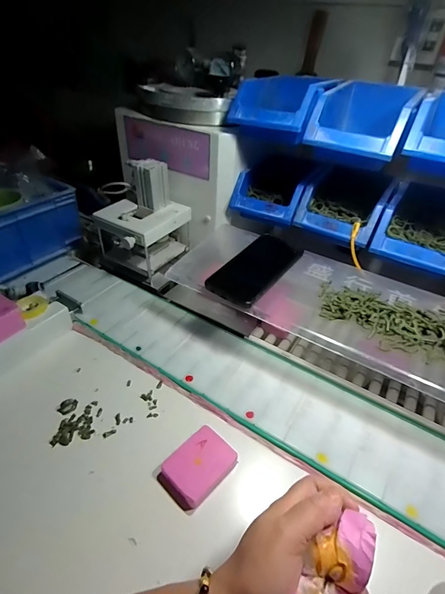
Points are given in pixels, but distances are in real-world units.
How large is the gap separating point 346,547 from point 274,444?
6.30 inches

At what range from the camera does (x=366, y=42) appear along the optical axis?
0.737 m

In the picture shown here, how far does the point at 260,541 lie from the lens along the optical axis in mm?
230

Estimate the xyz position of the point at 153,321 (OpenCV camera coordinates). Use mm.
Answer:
(-111, 40, 539)

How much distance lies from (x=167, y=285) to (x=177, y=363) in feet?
0.639

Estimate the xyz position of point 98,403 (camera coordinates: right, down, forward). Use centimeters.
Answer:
(-15.9, 13.6, 42.8)

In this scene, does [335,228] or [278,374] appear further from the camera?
[335,228]

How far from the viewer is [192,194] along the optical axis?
25.06 inches

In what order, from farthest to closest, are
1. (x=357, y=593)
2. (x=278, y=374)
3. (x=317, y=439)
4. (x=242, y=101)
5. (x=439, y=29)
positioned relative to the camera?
(x=439, y=29) → (x=242, y=101) → (x=278, y=374) → (x=317, y=439) → (x=357, y=593)

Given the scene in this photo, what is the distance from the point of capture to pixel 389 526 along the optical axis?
333 mm

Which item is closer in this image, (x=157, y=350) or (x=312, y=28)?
(x=157, y=350)

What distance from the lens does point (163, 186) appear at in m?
0.604

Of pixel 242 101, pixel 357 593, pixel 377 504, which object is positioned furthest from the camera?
pixel 242 101

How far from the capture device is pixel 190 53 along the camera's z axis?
57.5 cm

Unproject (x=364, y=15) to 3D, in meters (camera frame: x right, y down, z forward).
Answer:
(0.301, -0.598, 0.710)

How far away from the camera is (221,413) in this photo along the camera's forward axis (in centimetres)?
42.1

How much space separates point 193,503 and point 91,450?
0.434 feet

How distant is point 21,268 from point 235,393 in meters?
0.468

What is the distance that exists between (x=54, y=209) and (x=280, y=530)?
61.8 cm

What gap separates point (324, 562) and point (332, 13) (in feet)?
3.083

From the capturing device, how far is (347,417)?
419mm

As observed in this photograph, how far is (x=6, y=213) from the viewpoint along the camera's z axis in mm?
551

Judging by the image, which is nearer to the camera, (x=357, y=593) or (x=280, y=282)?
(x=357, y=593)
